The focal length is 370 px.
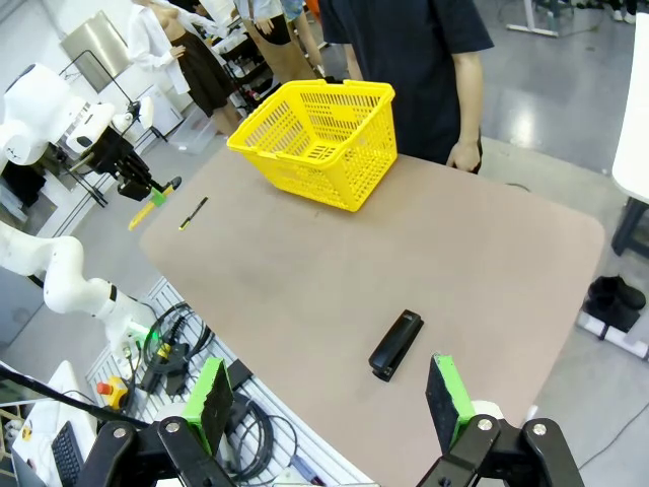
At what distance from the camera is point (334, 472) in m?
0.642

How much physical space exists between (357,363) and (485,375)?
0.217 m

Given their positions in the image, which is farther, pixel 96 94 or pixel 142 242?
pixel 96 94

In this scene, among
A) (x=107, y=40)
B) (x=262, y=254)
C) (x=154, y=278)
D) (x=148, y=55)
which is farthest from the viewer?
(x=107, y=40)

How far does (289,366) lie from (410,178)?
0.479 m

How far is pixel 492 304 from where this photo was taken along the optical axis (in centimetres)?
56.7

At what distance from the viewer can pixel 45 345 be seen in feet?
9.072

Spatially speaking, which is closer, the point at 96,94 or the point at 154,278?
the point at 154,278

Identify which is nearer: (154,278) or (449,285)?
(449,285)

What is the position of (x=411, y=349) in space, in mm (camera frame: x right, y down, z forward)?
(144, 157, 584)

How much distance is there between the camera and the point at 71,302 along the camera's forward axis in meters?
0.794

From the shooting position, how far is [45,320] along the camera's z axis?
3.016 meters

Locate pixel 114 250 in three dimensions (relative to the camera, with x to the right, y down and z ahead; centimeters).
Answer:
(-198.2, -4.5, 307.7)

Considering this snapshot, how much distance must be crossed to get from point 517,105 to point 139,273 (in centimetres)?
306.8

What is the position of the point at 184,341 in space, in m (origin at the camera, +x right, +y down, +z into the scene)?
(-0.410, 0.253, 1.001)

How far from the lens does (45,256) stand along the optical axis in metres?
0.785

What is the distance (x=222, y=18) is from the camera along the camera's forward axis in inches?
100.05

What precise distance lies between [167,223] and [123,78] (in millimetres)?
3841

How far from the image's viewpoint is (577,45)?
2213 mm

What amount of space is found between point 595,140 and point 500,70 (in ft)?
3.380

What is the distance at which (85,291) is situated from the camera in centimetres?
84.3

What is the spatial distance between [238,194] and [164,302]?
441mm

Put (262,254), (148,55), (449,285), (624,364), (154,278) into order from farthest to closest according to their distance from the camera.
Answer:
1. (154,278)
2. (148,55)
3. (624,364)
4. (262,254)
5. (449,285)
